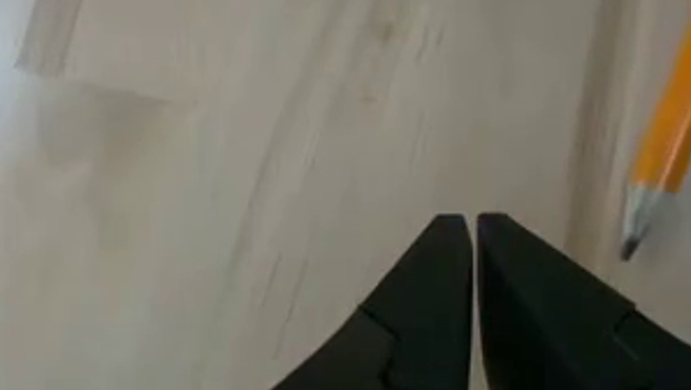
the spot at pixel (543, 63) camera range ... 13 centimetres
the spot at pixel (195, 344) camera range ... 14 centimetres
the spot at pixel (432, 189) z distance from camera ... 13 centimetres
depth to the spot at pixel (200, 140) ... 15 centimetres
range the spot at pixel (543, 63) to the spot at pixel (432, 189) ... 3 centimetres
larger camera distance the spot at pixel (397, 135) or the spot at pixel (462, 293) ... the spot at pixel (397, 135)
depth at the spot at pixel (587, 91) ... 13 centimetres
